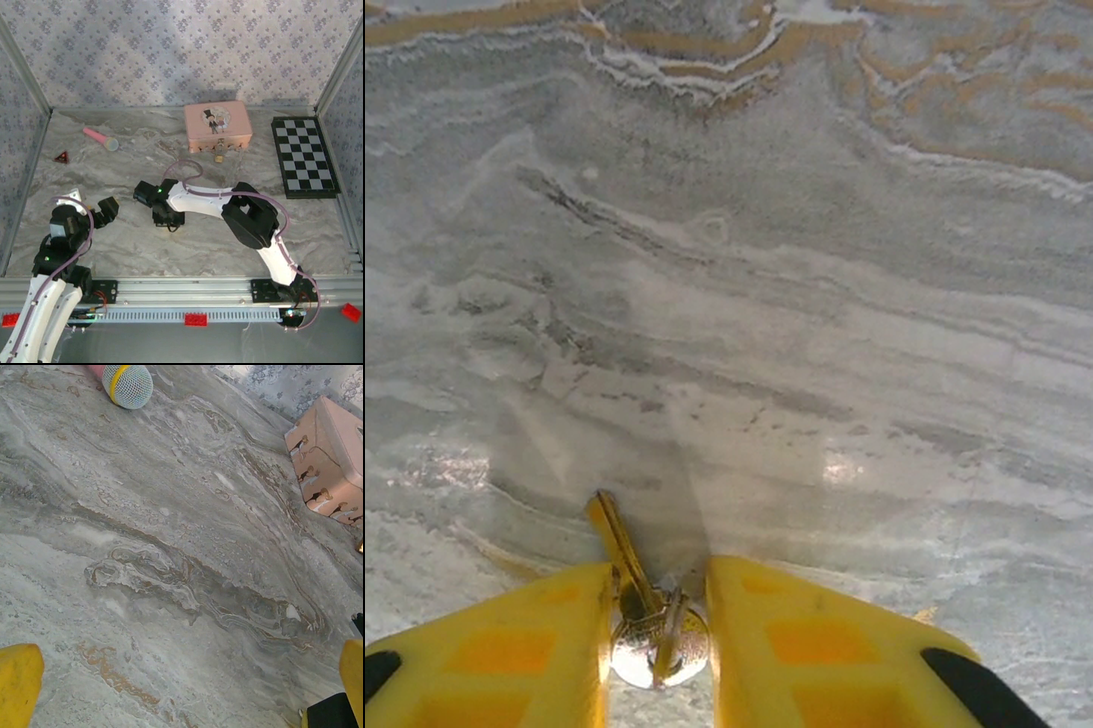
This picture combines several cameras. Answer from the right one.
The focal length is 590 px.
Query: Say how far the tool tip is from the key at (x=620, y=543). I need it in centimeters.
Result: 1
